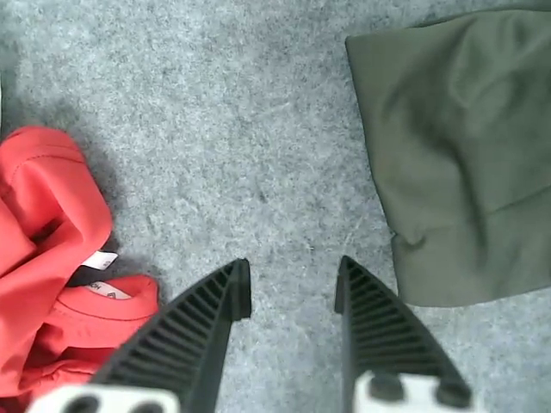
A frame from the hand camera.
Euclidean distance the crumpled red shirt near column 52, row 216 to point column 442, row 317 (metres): 0.242
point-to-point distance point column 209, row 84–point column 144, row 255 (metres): 0.112
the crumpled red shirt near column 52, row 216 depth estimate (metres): 0.216
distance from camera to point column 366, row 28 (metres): 0.218
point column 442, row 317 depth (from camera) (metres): 0.249
